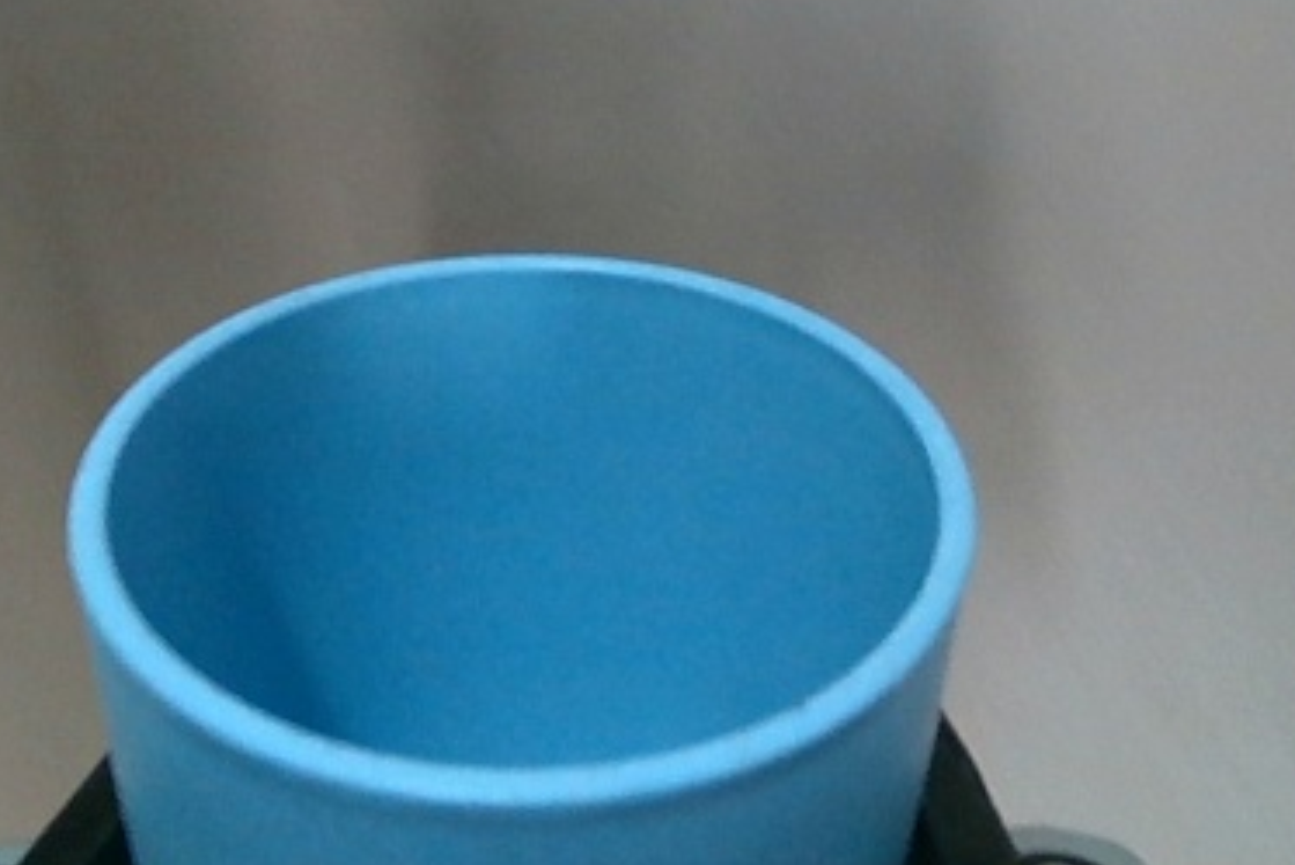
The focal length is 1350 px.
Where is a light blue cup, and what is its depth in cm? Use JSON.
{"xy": [522, 592], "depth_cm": 16.3}
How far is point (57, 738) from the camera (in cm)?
27.6
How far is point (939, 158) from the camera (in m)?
0.248
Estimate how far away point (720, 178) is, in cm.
25.1
